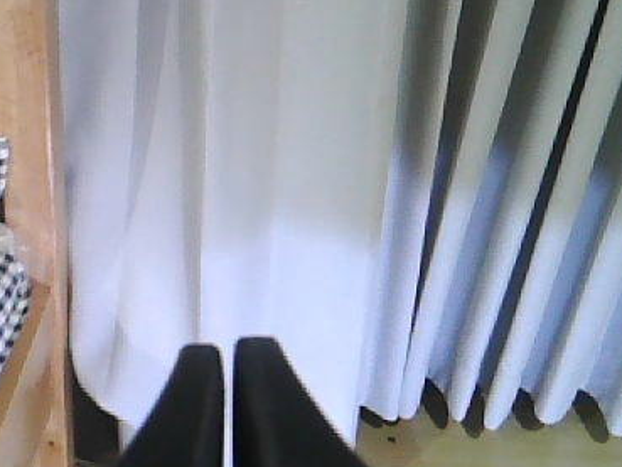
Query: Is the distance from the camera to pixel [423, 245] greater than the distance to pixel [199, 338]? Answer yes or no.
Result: yes
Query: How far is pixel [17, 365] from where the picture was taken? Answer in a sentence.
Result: In this image, the depth of pixel [17, 365] is roughly 0.866 m.
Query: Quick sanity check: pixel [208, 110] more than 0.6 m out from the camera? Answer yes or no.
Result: yes
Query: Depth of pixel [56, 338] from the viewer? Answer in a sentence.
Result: The camera sees pixel [56, 338] at a depth of 1.035 m.
